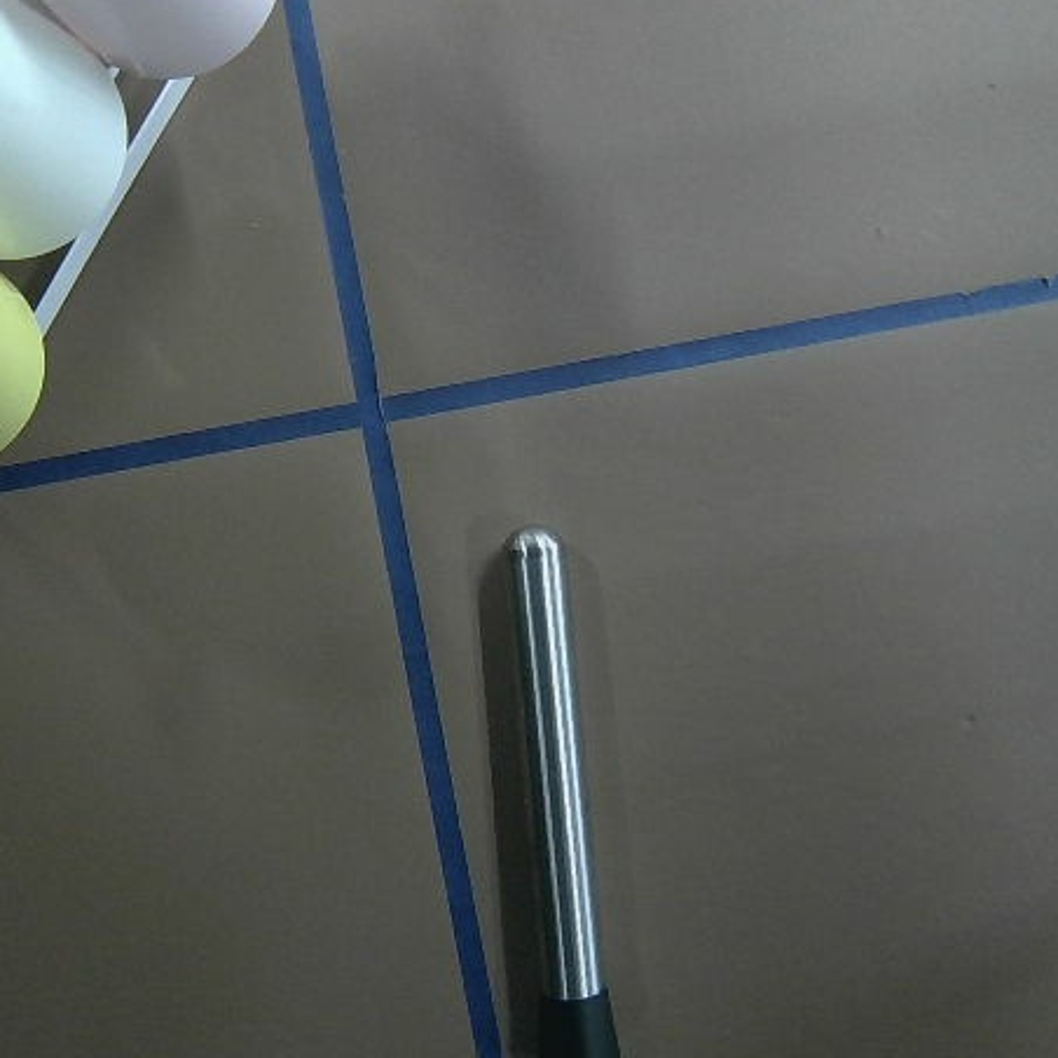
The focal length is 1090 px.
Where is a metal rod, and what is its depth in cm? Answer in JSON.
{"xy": [544, 630], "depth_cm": 40.4}
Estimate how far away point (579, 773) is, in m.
0.407
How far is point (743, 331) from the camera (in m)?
0.419
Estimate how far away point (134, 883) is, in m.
0.419
